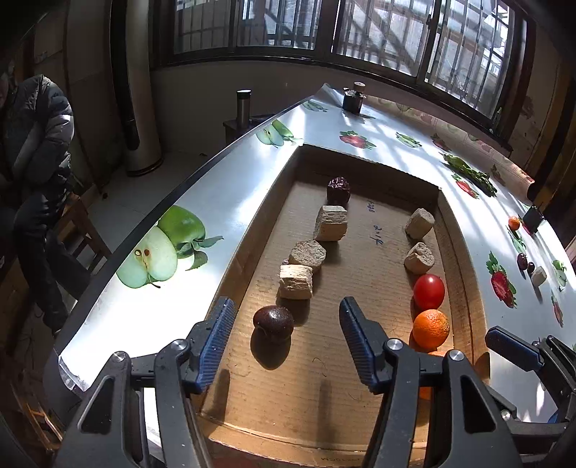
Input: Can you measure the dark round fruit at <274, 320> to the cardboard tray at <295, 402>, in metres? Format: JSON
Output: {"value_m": 0.057}
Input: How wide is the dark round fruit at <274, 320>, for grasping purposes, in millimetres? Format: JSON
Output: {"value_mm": 25}
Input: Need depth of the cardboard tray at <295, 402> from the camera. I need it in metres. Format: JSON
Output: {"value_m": 0.113}
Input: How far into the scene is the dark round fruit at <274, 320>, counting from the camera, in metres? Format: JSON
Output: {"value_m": 0.129}
